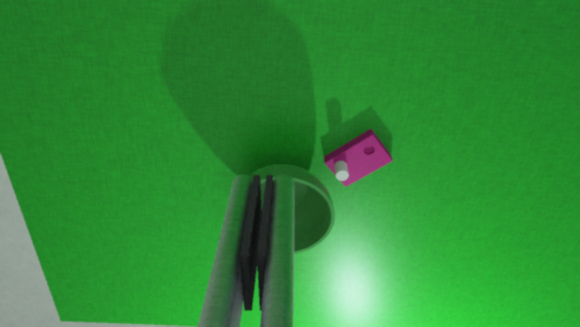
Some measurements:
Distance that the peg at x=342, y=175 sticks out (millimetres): 18
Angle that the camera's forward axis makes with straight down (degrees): 37
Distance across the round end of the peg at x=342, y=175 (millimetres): 14
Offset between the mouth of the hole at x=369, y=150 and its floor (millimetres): 3
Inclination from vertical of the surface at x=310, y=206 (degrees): 42
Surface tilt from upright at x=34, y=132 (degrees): 90
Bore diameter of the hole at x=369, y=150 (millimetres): 12
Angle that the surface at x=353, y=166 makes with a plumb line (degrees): 90
